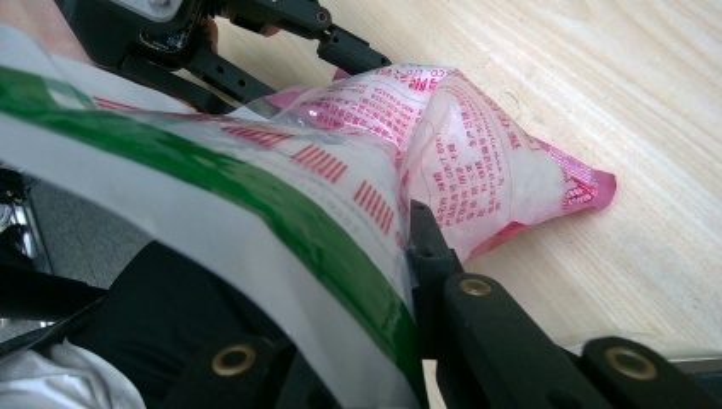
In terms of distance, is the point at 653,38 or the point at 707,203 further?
the point at 653,38

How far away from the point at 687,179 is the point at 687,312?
0.060m

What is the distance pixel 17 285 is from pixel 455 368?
478mm

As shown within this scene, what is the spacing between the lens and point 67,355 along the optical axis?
31.2 centimetres

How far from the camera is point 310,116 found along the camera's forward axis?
5.41 inches

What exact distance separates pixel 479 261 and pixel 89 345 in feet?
1.111

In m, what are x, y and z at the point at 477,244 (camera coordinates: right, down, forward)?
(0.051, 0.018, 0.161)

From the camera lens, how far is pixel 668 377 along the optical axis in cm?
5.1

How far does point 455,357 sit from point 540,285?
0.129m

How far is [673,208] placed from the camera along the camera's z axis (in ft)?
0.556

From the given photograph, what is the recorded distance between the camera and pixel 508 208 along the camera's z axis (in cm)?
14.6

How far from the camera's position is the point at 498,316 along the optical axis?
0.207ft

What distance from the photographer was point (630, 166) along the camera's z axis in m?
0.178

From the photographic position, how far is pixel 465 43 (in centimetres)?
21.5

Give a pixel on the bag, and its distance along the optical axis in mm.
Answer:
(484,162), 136 mm

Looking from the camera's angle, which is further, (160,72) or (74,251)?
(74,251)

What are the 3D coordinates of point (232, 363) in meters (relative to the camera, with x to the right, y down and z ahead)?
(-0.020, 0.024, 0.056)

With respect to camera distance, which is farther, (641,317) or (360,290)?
(641,317)
